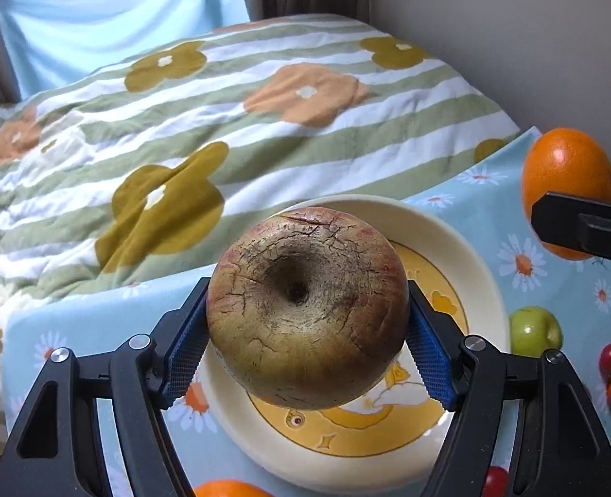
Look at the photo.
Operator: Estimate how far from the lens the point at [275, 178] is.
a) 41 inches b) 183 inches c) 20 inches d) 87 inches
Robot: c) 20 inches
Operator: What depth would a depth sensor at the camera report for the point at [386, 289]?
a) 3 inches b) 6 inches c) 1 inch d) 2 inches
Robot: a) 3 inches
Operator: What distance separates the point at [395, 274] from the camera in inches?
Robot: 3 inches
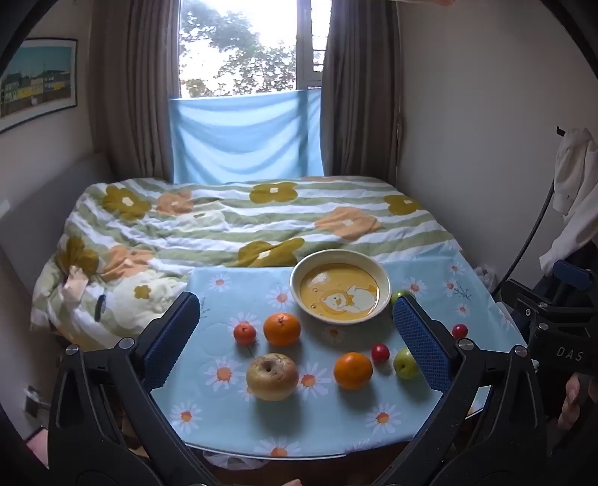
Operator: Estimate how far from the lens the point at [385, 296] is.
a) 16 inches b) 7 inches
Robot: a) 16 inches
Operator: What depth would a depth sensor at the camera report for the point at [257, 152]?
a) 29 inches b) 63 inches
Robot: b) 63 inches
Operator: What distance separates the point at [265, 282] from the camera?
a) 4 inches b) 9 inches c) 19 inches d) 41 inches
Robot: c) 19 inches
